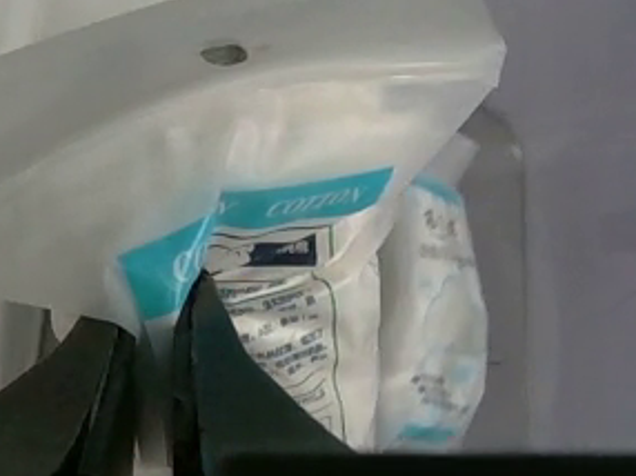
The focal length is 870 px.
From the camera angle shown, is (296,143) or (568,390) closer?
(296,143)

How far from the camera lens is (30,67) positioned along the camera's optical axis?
130 mm

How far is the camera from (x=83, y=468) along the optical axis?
7.3 centimetres

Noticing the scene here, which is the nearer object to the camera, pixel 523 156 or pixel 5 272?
pixel 5 272

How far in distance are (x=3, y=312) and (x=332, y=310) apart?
0.272m

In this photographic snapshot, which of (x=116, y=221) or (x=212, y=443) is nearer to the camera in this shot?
(x=212, y=443)

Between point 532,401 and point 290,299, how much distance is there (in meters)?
0.479

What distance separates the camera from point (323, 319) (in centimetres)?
15.8

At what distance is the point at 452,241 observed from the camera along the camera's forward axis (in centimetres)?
42.2

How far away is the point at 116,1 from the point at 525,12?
340mm

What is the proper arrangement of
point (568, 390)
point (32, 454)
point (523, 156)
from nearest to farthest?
point (32, 454), point (568, 390), point (523, 156)

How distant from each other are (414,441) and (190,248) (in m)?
0.287

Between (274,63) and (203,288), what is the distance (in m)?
0.038

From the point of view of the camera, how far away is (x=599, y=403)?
57.4 cm

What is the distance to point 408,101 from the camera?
156 millimetres

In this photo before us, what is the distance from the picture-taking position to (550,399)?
59.4 cm

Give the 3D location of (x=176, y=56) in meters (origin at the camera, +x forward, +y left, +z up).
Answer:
(0.135, 0.022, 0.029)

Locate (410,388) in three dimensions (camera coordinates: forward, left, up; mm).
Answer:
(388, -38, -65)

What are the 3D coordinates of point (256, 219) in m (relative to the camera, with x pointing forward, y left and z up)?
(0.142, 0.010, 0.003)

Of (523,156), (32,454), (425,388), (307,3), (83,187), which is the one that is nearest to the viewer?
(32,454)

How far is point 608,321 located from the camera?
1.915ft

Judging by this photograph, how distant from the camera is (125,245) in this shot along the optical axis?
130 mm

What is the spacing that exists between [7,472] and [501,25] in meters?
0.666
